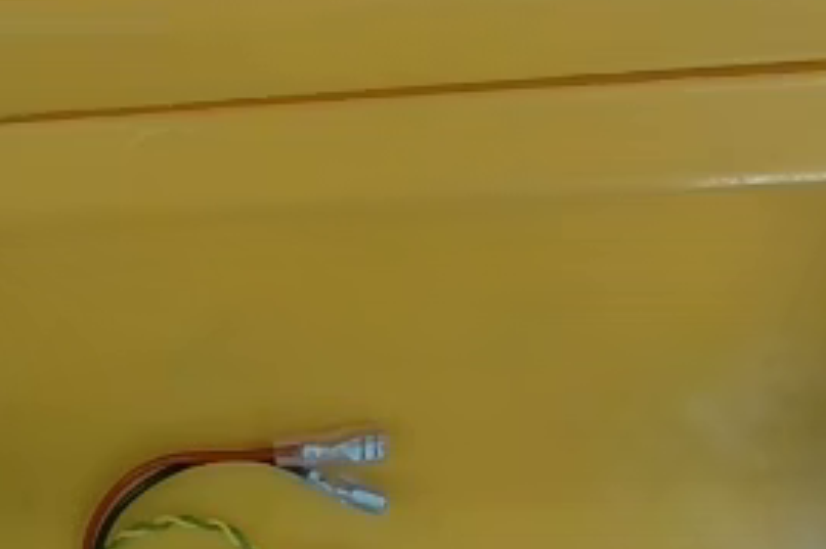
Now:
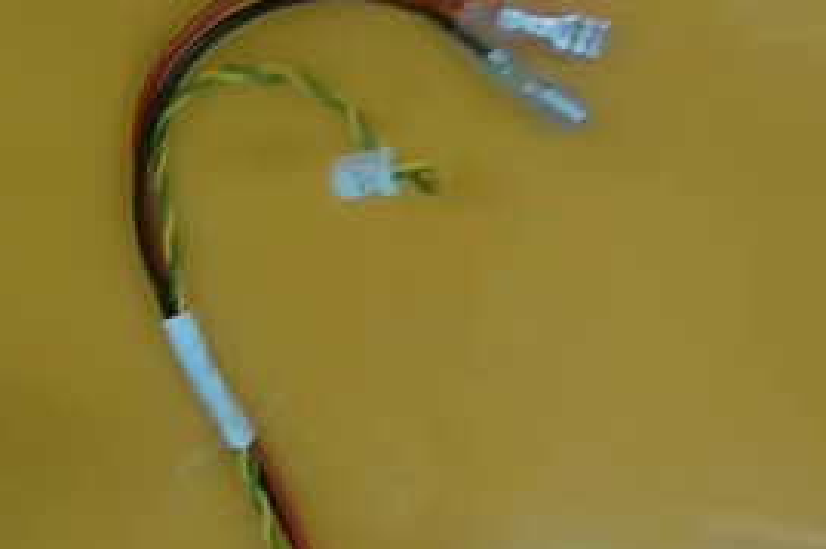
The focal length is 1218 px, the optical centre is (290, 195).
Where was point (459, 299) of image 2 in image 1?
out of view
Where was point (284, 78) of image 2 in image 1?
[172, 523]
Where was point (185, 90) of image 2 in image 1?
[110, 547]
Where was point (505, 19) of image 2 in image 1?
[308, 453]
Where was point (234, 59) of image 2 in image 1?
[136, 521]
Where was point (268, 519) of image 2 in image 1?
out of view
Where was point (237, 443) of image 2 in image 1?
out of view
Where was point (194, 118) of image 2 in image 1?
out of view
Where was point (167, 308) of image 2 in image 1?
out of view
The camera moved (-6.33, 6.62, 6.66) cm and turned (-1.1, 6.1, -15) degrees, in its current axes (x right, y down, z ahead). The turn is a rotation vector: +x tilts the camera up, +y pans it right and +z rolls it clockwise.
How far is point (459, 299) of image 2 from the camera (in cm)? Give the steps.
In image 1: out of view, so can't triangulate
Estimated depth ≈ 18.4 cm
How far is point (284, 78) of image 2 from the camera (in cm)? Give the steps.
In image 1: (172, 523)
Lens distortion: small
With the camera's turn undone = (172, 523) rotated by (1.1, -6.1, 15) degrees = (-38, 445)
Disparity in y = 445 - 78 = 367 px
Pixels from centre = 445 - 195 = 250 px
Depth = (focal length · move down - pixels from centre · move ahead) / disparity = (1218 · 6.62 - 250 · 6.66) / 367 = (8063.16 - 1665) / 367 = 6398.16 / 367 = 17.4 cm
